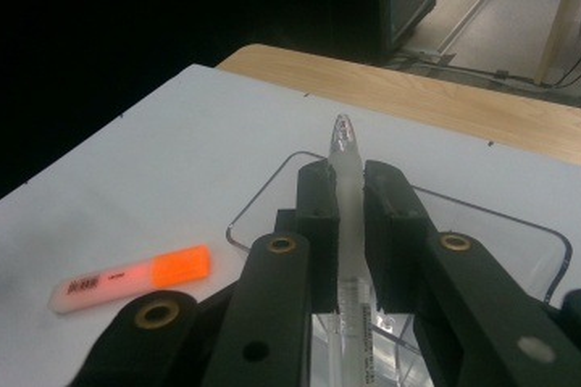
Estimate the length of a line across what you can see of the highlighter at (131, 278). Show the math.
Physical span ≈ 12.1 cm
Opposite edges: (50, 299), (210, 259)
Apparent span = √((210 − 50)² + (299 − 259)²) = 165 px
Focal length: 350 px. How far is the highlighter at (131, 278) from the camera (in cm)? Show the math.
Depth = focal length × physical span ÷ apparent span = 350 × 12.1 ÷ 165 = 25.7 cm
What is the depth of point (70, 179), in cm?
36.9
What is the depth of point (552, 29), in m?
1.26
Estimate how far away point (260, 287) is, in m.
0.06
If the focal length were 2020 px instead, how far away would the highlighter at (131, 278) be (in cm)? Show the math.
Depth = focal length × physical span ÷ apparent span = 2020 × 12.1 ÷ 165 = 148.1 cm
